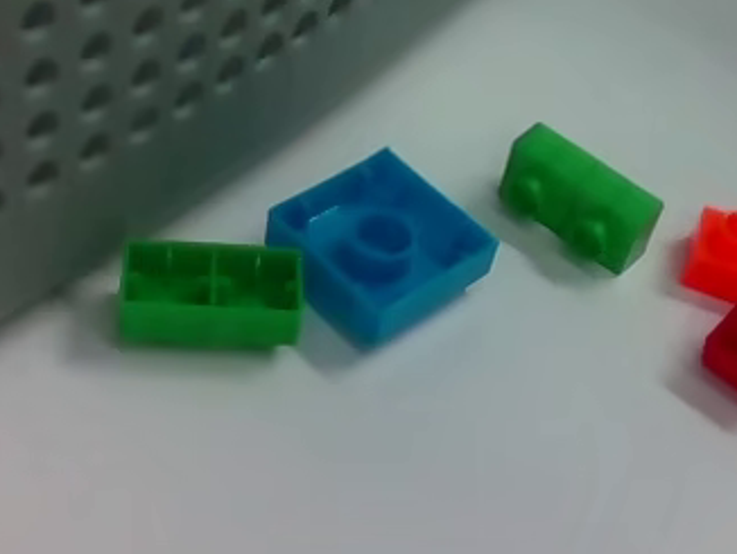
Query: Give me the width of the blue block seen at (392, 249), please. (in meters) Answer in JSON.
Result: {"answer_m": 0.034}
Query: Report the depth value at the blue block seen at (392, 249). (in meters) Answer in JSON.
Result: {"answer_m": 0.264}
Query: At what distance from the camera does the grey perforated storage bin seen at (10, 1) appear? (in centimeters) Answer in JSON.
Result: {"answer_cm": 19.0}
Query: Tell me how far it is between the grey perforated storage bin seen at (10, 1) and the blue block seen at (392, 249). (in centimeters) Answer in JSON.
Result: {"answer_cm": 9.9}
